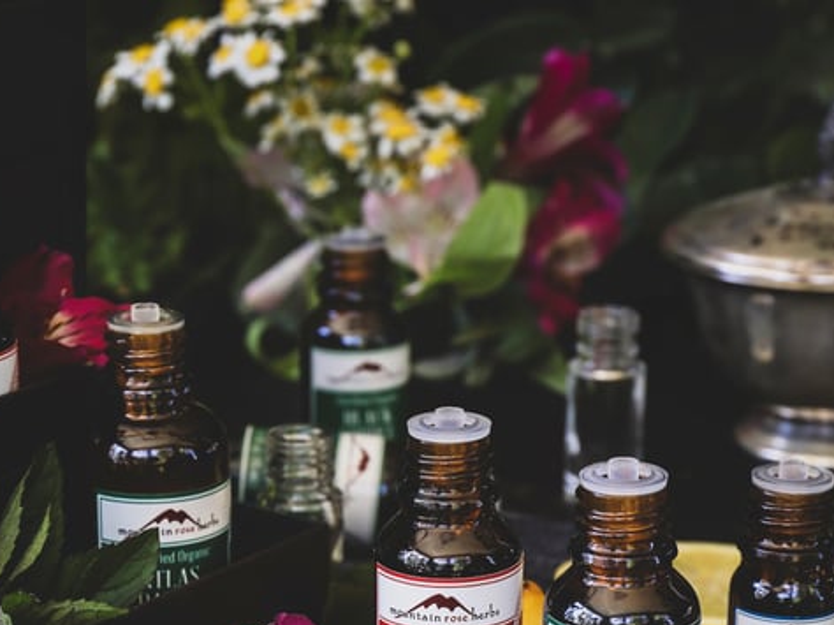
Camera distance of the point at column 416, row 189? Use a full sentence.
The point at column 416, row 189 sits 77.6 cm from the camera.

Between the point at column 76, row 323 and the small clear vial at column 604, row 391, what's the distance? Use a full sentence.
The small clear vial at column 604, row 391 lies at a distance from the point at column 76, row 323 of about 17.6 cm.

Tell me how far it is between the point at column 416, row 189 and the point at column 407, row 191. Use a full sentence.
Measured point to point, the point at column 416, row 189 and the point at column 407, row 191 are 0.3 cm apart.

Is the small clear vial at column 604, row 391 nearer than 40 cm to the camera or not?
No.

depth from camera for the point at column 407, row 191
Use a full sentence.
The camera is separated from the point at column 407, row 191 by 77.4 cm.

What is the depth value of the point at column 771, row 64? Use a full sentence.
The depth of the point at column 771, row 64 is 88.0 cm.

Looking at this photo, what's the depth of the point at column 76, row 323? Use a full sentence.
The distance from the camera to the point at column 76, row 323 is 64.0 cm.

